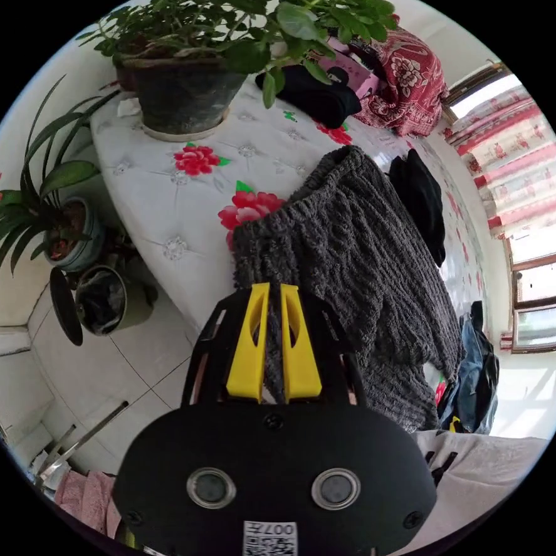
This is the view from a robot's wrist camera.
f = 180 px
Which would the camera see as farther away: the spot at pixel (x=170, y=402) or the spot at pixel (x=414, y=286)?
the spot at pixel (x=170, y=402)
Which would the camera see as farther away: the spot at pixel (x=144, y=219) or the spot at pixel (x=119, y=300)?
the spot at pixel (x=119, y=300)
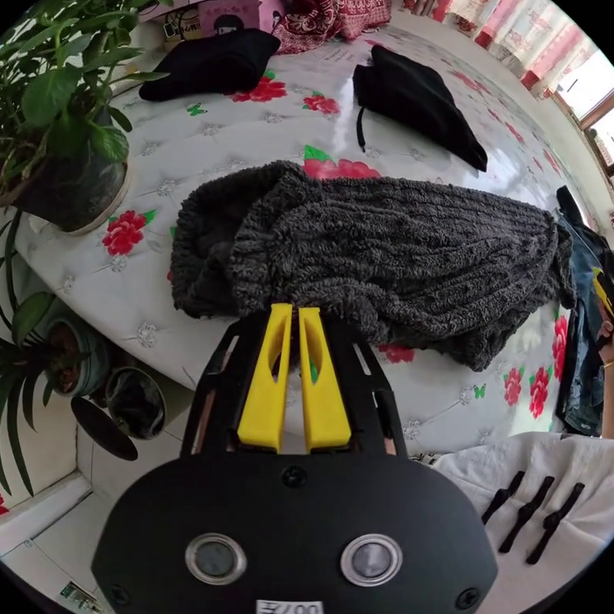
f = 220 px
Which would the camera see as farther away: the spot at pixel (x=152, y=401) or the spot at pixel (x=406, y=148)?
the spot at pixel (x=152, y=401)
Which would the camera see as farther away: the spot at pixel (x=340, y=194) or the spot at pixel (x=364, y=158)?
the spot at pixel (x=364, y=158)
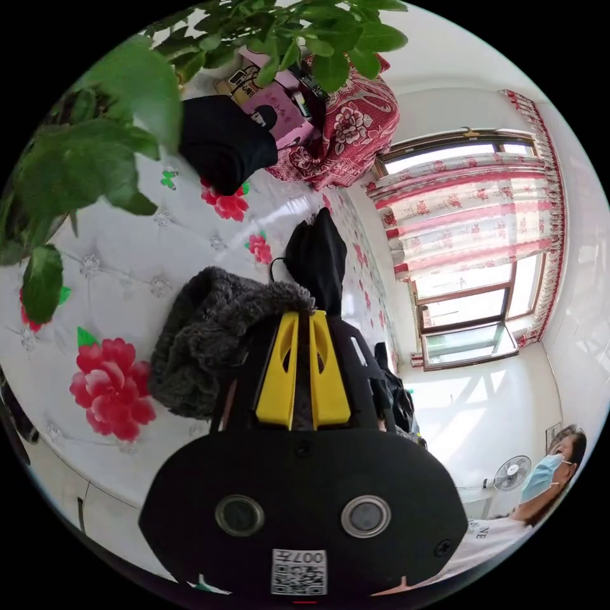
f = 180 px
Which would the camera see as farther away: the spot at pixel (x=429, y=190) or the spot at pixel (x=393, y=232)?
the spot at pixel (x=393, y=232)
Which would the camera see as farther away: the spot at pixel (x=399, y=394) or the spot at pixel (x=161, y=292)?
the spot at pixel (x=399, y=394)
